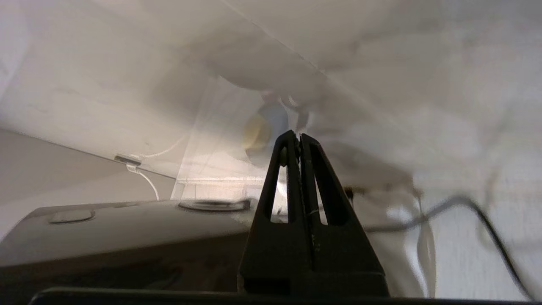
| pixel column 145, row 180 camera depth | 107cm |
